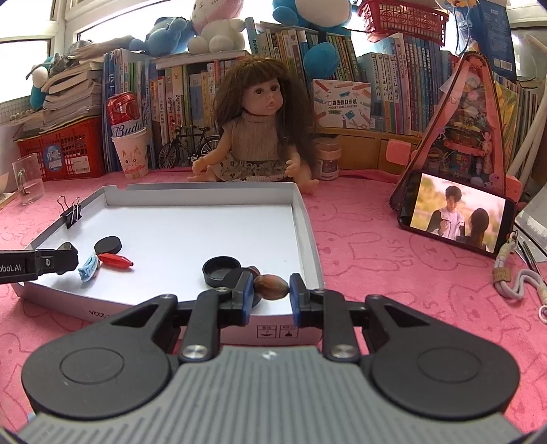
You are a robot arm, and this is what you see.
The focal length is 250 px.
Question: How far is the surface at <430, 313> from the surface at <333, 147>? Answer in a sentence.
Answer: The vector from the surface at <430, 313> to the surface at <333, 147> has a length of 338 millimetres.

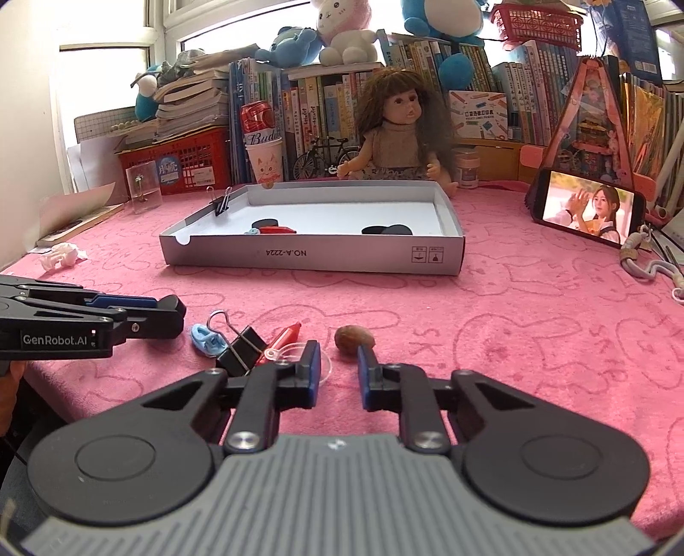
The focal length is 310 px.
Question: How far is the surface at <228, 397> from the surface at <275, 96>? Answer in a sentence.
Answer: The vector from the surface at <228, 397> to the surface at <275, 96> has a length of 696 millimetres.

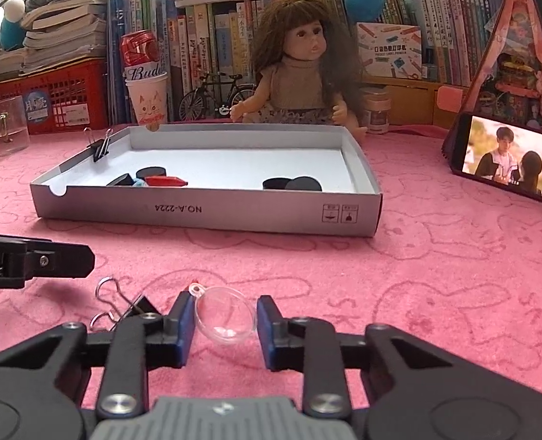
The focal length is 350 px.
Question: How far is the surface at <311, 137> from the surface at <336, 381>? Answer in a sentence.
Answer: The vector from the surface at <311, 137> to the surface at <336, 381> has a length of 420 millimetres.

